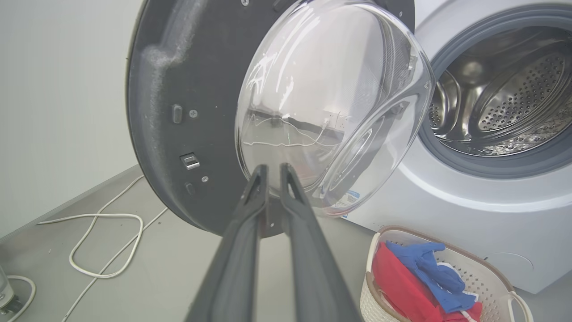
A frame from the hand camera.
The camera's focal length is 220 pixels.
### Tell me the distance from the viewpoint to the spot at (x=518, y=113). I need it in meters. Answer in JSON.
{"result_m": 0.682}

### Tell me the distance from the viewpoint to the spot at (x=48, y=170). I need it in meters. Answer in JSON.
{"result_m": 0.680}

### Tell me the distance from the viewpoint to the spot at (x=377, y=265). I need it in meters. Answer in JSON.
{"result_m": 0.517}

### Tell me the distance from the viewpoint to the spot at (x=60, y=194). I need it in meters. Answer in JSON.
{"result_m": 0.732}

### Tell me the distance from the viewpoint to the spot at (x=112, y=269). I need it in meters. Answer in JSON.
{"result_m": 0.608}

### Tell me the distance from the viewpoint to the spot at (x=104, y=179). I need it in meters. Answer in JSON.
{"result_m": 0.815}

